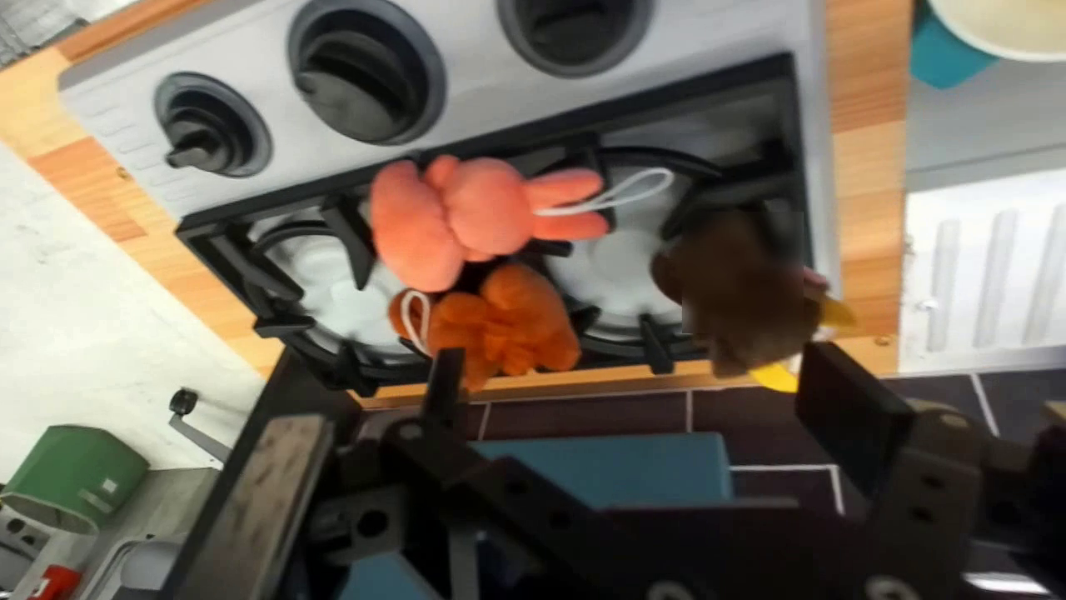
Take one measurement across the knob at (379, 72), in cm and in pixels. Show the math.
Real span ≈ 5.2 cm
Edges: (291, 72), (444, 72)
Span in the image = 444 − 291 = 153 px
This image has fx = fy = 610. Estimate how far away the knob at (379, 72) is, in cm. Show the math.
Depth = focal length × real span ÷ span in the image = 610 × 5.2 ÷ 153 = 20.7 cm
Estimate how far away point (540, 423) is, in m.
0.375
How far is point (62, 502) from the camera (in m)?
1.903
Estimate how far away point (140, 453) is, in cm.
209.8
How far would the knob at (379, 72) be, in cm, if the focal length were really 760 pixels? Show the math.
Depth = focal length × real span ÷ span in the image = 760 × 5.2 ÷ 153 = 25.8 cm
